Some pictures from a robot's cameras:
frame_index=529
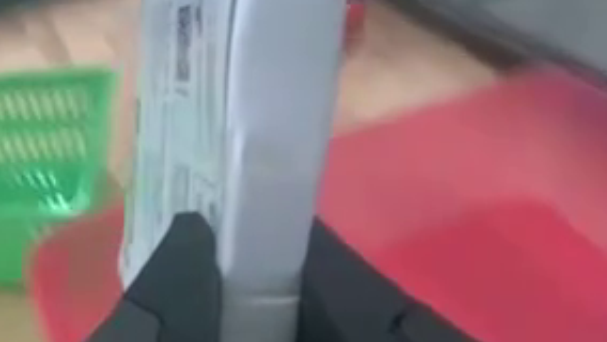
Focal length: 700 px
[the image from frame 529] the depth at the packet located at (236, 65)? 84 mm
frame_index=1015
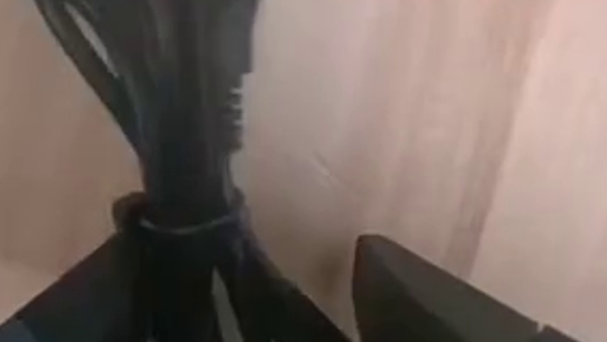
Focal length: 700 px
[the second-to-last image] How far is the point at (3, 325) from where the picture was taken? 296 mm
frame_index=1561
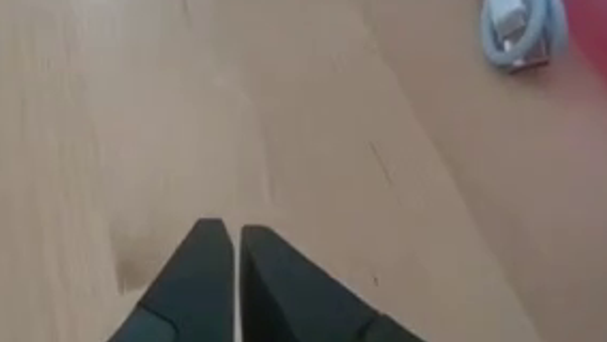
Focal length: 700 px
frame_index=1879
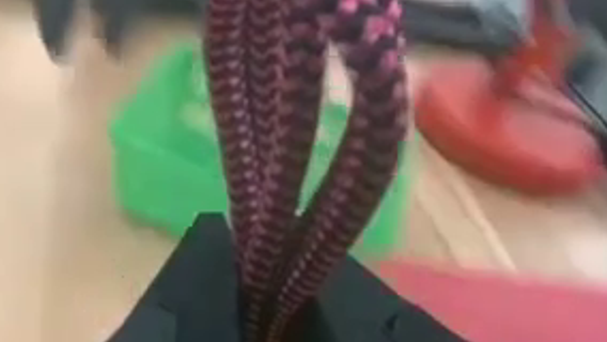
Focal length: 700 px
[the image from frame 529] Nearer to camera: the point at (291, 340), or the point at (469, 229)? The point at (291, 340)
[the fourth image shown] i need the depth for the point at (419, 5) 716 mm
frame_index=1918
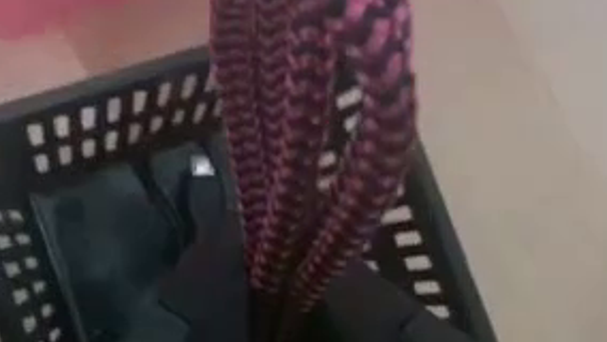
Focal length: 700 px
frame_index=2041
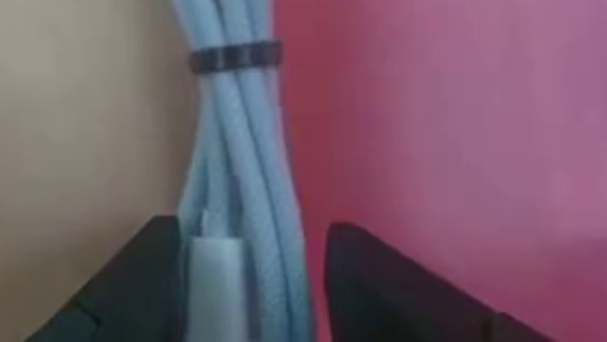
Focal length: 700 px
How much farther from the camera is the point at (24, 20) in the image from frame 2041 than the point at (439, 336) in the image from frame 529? 21 mm
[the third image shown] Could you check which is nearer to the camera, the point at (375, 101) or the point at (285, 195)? The point at (285, 195)
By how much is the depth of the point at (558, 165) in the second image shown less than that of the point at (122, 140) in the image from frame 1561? 71 mm
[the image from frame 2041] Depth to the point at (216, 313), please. 97 mm
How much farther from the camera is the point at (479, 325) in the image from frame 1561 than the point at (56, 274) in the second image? 74 mm
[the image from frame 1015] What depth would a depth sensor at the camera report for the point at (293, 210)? 101 mm
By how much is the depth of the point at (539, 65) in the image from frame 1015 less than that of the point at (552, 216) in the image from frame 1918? 154 mm
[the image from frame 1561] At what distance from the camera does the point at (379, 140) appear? 199 mm
